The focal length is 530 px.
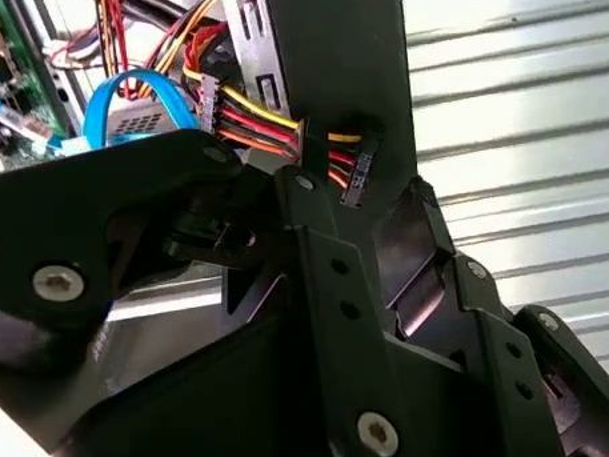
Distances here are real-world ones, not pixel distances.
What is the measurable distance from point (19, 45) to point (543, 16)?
1.025ft

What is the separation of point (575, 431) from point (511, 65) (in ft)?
0.935

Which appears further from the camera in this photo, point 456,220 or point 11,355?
point 456,220

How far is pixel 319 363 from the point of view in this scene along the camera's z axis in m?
0.072

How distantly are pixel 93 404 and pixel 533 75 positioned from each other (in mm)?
343

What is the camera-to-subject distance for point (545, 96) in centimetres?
34.5

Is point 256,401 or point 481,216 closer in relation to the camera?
point 256,401

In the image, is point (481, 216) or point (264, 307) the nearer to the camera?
point (264, 307)

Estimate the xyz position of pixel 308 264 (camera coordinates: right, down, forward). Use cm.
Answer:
(0.1, 0.6, 8.9)

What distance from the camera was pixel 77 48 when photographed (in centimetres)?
29.6

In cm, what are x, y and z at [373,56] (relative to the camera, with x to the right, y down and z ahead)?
(2.0, -5.0, 15.1)

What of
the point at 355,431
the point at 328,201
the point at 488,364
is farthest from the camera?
the point at 328,201

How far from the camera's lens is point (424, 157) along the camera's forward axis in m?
0.370

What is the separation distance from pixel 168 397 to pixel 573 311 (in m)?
0.464

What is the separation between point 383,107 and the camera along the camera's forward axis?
0.523 feet

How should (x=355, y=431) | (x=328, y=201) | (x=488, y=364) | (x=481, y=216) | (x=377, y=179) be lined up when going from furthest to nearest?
1. (x=481, y=216)
2. (x=377, y=179)
3. (x=328, y=201)
4. (x=488, y=364)
5. (x=355, y=431)

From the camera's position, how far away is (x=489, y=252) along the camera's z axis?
0.417m

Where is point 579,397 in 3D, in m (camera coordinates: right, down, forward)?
(0.054, 0.033, 0.102)

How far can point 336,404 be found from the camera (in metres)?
0.067

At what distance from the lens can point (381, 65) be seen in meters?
0.152

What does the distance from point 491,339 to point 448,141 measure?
290mm

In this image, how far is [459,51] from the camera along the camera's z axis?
32.7cm

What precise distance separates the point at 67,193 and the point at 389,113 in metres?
0.105
